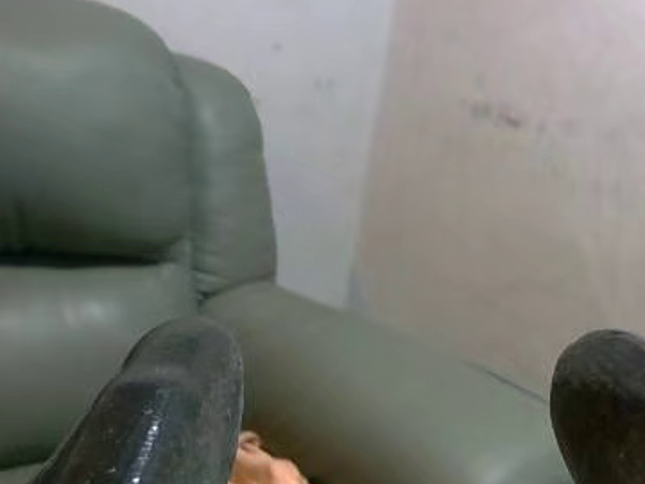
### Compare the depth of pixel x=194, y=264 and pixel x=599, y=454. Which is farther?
Pixel x=194, y=264.

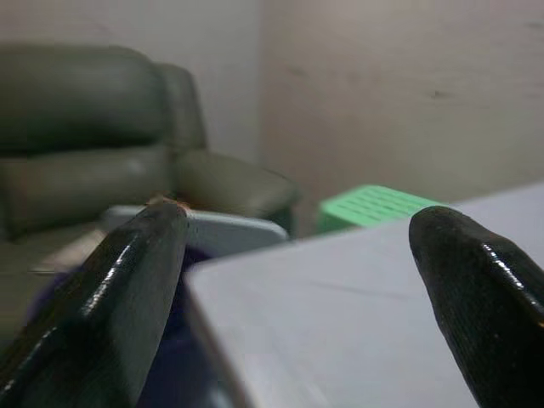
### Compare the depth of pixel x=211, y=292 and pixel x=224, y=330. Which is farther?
Pixel x=211, y=292.

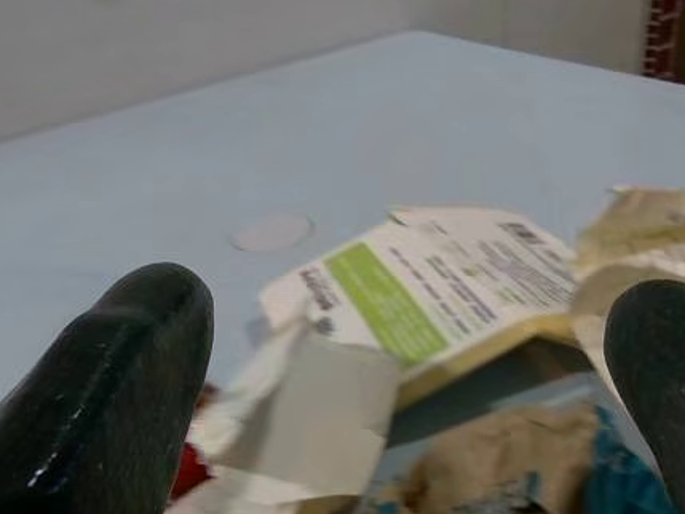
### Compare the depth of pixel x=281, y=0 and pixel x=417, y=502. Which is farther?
Pixel x=281, y=0.

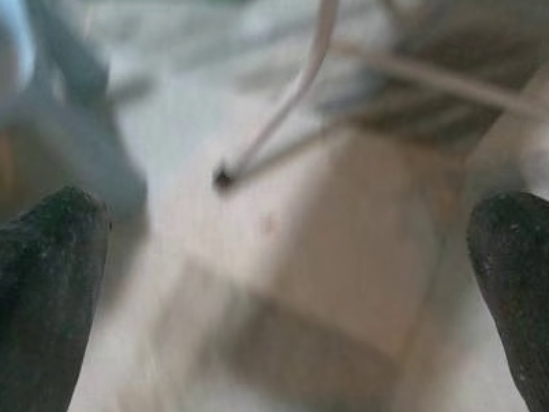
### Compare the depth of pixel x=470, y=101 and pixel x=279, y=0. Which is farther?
Pixel x=279, y=0.

